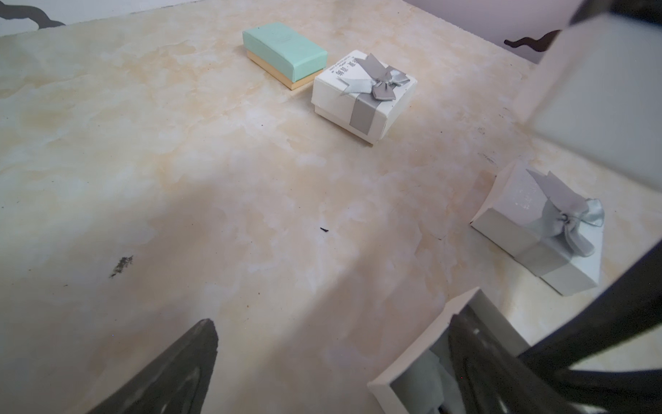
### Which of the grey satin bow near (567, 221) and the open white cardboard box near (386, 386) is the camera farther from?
grey satin bow

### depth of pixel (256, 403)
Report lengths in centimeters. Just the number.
12.1

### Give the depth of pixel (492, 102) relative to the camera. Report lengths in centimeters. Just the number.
31.4

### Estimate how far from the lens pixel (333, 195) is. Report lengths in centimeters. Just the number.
19.3

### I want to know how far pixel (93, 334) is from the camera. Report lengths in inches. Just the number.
4.9

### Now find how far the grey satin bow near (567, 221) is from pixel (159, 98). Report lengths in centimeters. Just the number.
34.5

